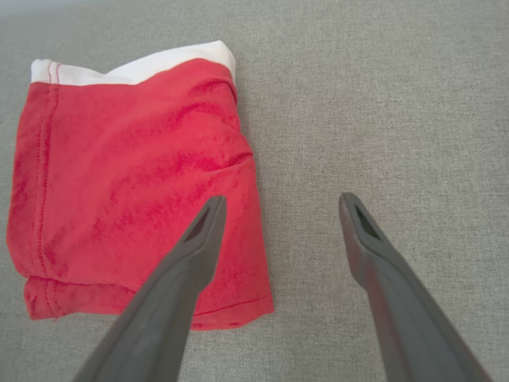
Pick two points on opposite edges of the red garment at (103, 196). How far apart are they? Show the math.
Physical size ≈ 15.4 cm
Edge pixels: (10, 206), (255, 181)
Apparent size = sqrt((255 - 10)^2 + (206 - 181)^2) = 246 px
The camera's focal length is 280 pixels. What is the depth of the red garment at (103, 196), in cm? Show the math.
Distance = focal length * physical size / apparent size = 280 * 15.4 / 246 = 17.5 cm
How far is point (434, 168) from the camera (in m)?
0.193
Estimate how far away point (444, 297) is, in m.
0.172
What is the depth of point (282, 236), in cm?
19.3
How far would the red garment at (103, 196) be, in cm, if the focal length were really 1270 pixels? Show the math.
Distance = focal length * physical size / apparent size = 1270 * 15.4 / 246 = 79.5 cm
